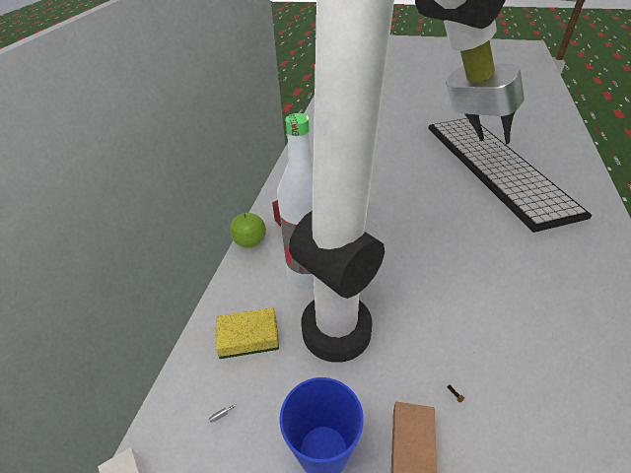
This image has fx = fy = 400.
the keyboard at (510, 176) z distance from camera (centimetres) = 89.0
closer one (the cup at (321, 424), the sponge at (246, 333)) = cup
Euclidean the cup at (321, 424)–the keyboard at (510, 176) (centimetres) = 67.3
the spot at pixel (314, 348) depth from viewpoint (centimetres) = 59.1
